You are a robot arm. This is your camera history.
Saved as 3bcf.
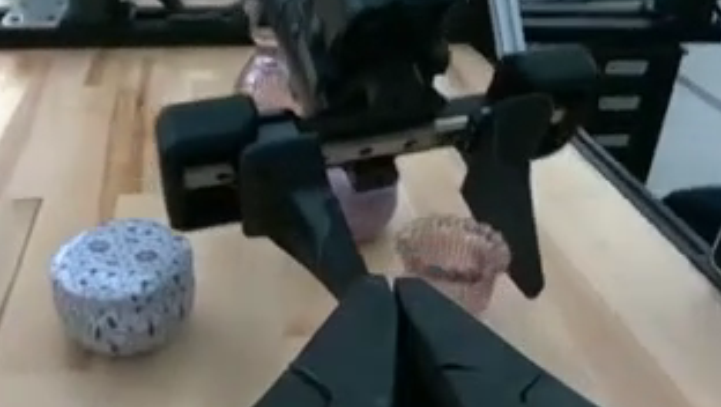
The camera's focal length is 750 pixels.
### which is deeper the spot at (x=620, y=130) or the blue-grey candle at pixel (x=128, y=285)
Probably the spot at (x=620, y=130).

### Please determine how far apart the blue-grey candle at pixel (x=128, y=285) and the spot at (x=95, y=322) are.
Around 21mm, point to point.

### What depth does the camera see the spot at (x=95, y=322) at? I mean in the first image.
Its depth is about 319mm.

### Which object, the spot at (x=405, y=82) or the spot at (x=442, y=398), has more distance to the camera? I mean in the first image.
The spot at (x=405, y=82) is the more distant one.

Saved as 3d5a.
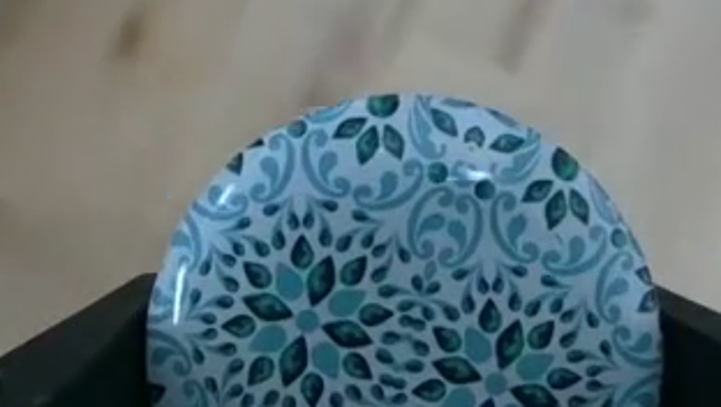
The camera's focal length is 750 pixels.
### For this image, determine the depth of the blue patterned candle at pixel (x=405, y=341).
Maybe 93mm.

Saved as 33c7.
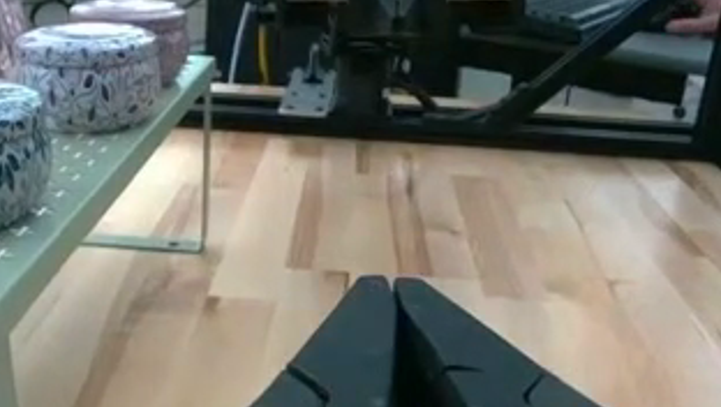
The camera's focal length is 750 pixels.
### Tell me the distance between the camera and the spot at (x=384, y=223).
The depth is 534mm.

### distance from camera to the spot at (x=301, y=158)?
628mm from the camera.

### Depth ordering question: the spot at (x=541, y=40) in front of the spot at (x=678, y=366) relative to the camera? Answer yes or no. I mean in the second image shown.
no

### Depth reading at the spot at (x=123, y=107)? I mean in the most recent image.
314mm, roughly.

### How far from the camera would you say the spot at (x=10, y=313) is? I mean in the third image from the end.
Roughly 357mm from the viewpoint.

